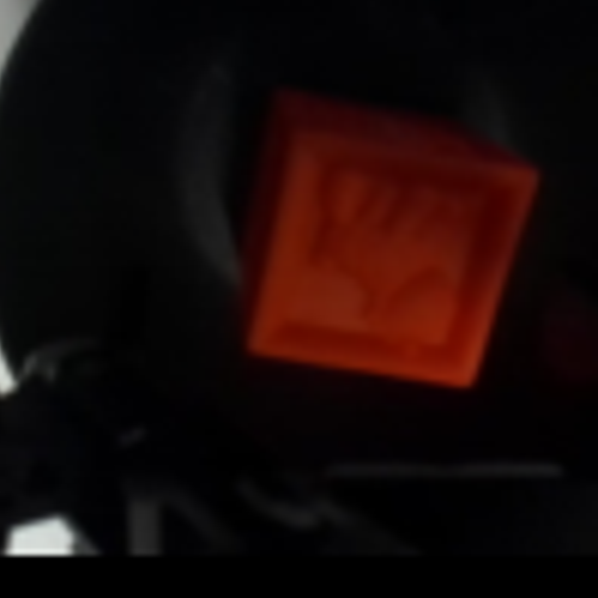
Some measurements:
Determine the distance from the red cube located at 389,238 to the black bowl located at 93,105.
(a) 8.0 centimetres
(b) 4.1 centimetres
a
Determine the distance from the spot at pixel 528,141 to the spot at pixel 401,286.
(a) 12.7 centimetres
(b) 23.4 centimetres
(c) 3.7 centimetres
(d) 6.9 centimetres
d
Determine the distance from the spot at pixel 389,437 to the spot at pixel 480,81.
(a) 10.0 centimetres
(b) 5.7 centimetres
a
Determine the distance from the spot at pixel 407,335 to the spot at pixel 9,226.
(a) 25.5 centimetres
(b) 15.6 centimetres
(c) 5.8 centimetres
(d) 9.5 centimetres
d
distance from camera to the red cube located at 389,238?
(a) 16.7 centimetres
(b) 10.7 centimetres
a
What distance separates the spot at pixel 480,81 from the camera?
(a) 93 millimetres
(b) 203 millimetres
b
